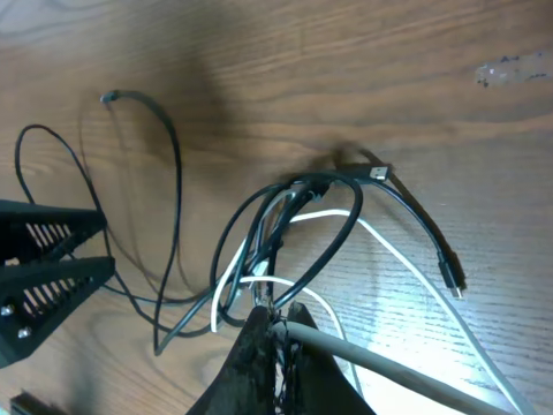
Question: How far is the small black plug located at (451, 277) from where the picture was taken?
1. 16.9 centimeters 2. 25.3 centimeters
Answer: 2

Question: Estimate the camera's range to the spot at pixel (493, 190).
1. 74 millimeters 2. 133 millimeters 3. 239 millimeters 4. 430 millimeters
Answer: 3

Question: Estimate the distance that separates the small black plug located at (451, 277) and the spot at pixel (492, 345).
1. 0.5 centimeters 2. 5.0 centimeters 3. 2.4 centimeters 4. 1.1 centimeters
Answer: 2

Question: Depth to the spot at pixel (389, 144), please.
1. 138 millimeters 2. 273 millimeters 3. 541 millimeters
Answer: 2

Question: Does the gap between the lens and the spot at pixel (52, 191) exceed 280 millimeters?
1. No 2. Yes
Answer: 2

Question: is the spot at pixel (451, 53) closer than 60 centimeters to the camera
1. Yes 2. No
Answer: 1

